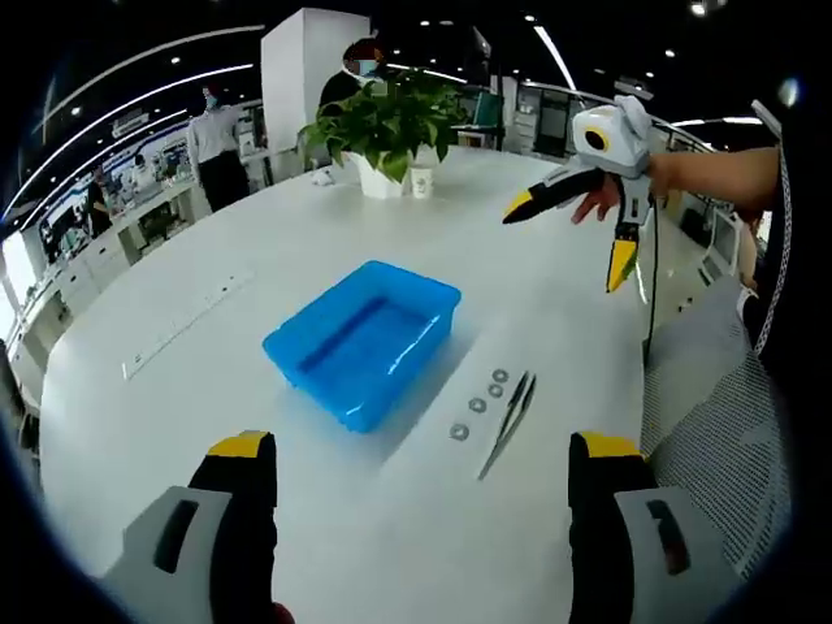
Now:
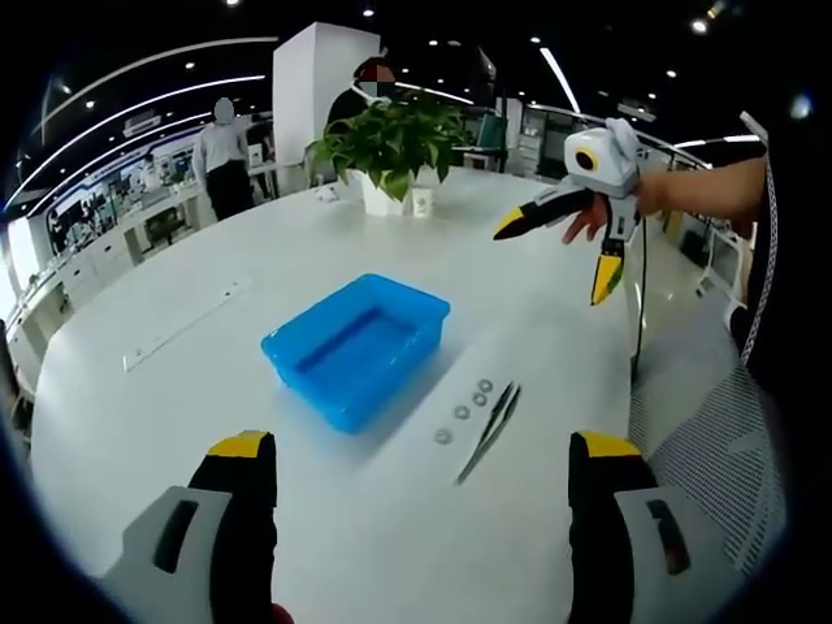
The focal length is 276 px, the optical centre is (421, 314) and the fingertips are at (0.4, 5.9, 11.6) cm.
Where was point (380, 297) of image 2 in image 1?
[385, 285]
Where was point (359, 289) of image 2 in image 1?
[363, 277]
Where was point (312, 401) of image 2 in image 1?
[320, 400]
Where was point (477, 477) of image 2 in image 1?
[496, 473]
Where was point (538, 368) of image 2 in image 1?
[552, 356]
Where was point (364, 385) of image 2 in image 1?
[374, 381]
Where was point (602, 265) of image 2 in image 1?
[616, 251]
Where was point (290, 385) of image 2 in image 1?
[296, 385]
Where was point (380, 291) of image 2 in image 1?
[385, 279]
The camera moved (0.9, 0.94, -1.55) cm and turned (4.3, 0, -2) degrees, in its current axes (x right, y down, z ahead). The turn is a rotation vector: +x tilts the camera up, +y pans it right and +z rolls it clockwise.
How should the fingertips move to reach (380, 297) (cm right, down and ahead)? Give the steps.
Match in image 1: (385, 285)
Lens distortion: small
With the camera's turn undone = (385, 285) rotated by (-4.3, 0, 2) degrees = (386, 305)
Parallax in y = 305 - 297 = 8 px, too small to triangulate
Estimated depth ≈ 34.6 cm
Right of the camera ≈ -5.3 cm
Down from the camera ≈ -2.2 cm
From the fingertips = (right, down, depth) - fingertips = (-5.3, -2.2, 34.6) - (0.4, 5.9, 11.6) = (-5.7, -8.1, 23.0) cm
Between the fingers? no
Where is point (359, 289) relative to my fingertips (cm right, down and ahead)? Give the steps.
Match in image 1: (363, 277)
Lens distortion: small
With the camera's turn undone = (363, 277) rotated by (-4.3, 0, 2) degrees = (364, 296)
Parallax in y = 296 - 289 = 7 px, too small to triangulate
Estimated depth ≈ 33.1 cm
Right of the camera ≈ -7.6 cm
Down from the camera ≈ -3.1 cm
From the fingertips = (right, down, depth) - fingertips = (-7.6, -3.1, 33.1) - (0.4, 5.9, 11.6) = (-8.0, -9.0, 21.5) cm
Between the fingers? no
